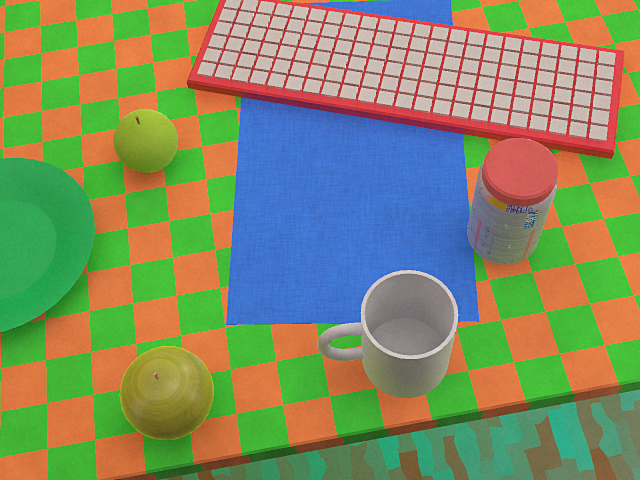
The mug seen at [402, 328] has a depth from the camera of 75cm.
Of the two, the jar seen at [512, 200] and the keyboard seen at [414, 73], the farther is the keyboard.
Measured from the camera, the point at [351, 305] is 76cm away.
